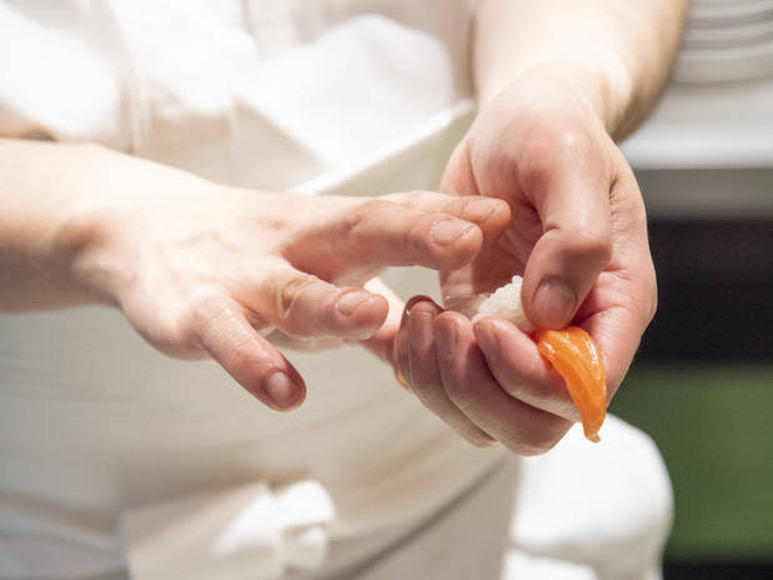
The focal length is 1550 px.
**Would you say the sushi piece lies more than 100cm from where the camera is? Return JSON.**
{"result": false}

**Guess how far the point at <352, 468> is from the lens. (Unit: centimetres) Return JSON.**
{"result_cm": 71.0}

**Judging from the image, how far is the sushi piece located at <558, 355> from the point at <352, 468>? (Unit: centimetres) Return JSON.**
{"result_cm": 20.2}

